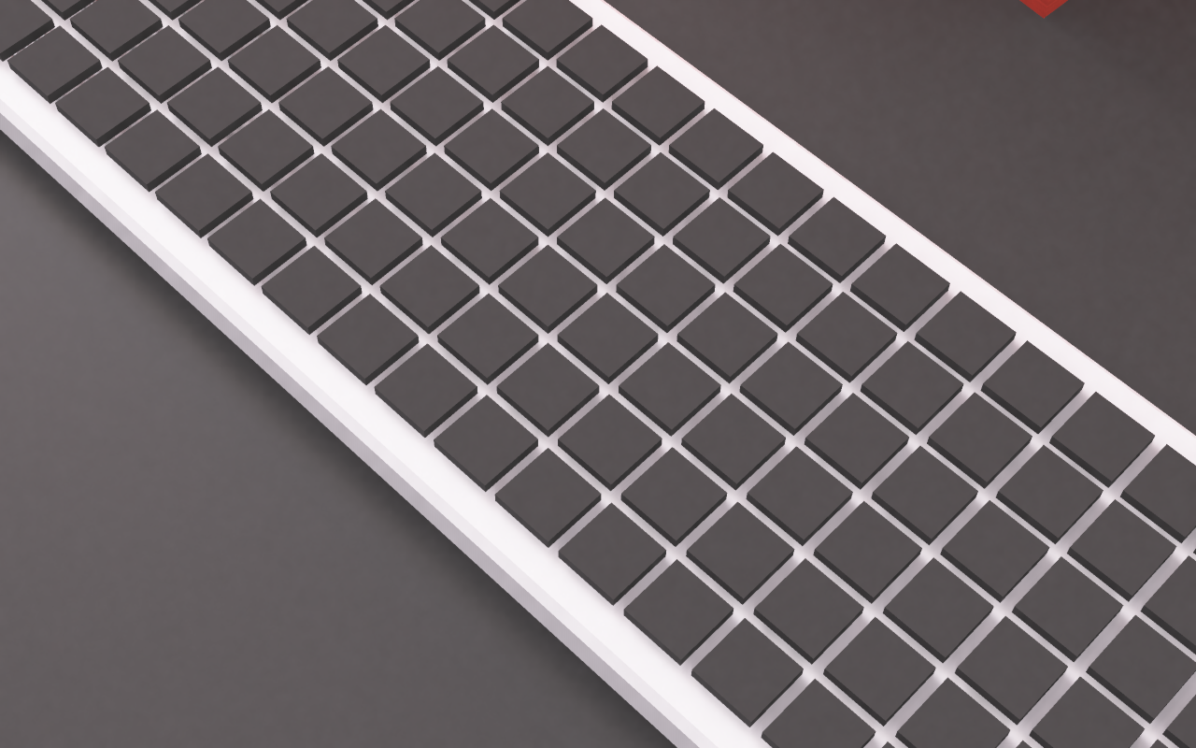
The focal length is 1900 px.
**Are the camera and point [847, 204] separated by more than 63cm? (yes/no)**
no

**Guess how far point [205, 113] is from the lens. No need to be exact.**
around 46cm

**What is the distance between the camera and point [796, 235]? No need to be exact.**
around 44cm

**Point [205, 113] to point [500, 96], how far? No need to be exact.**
around 7cm

